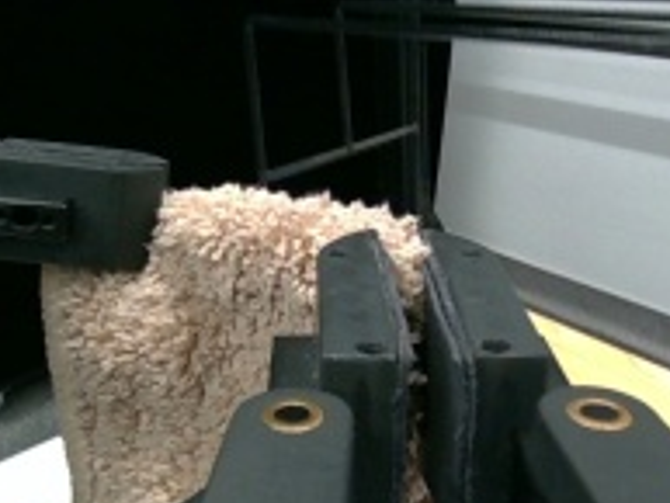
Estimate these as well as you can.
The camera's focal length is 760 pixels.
**Which sits in front relative to the camera, the fabric at (199, 341) or the surface at (43, 431)?**
The fabric at (199, 341).

**The surface at (661, 473): more than 0.1 m from the lens or not? True or false?**
False.

**Judging by depth only, is the surface at (418, 60) nearer to the viewer than the surface at (477, 84)? True or false?**
True.

**Range to the surface at (637, 84) (meters)?**
Approx. 1.45 m.

**I want to know how far the surface at (255, 213) is from the camera. Measure in meters.**
Approx. 0.17 m.

